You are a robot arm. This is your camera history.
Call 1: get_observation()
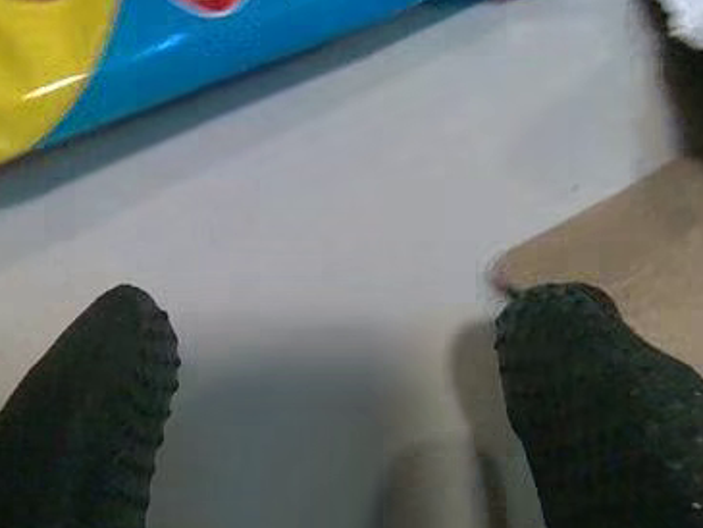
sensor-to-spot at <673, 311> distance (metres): 0.124
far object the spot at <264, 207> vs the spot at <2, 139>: spot at <264, 207>
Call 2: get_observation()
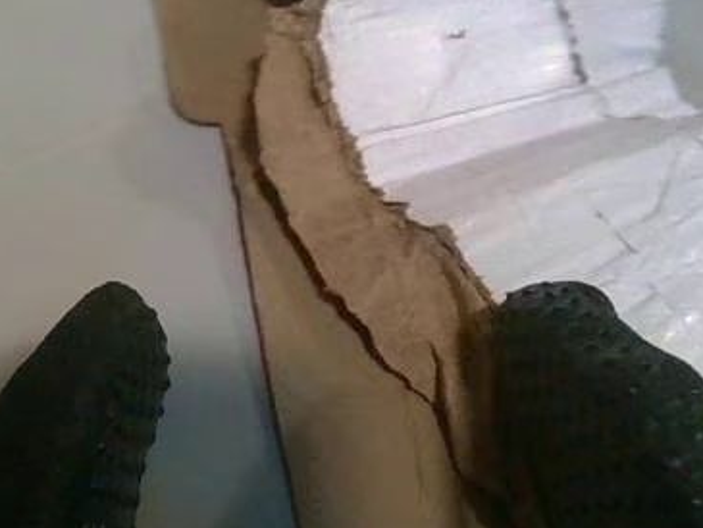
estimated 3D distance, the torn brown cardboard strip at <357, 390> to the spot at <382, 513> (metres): 0.017
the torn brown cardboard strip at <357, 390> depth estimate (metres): 0.109
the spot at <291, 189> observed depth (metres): 0.123
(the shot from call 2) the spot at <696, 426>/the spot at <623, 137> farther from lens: spot at <623, 137>
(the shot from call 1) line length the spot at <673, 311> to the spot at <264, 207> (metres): 0.066
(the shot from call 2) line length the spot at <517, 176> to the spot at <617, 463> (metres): 0.067
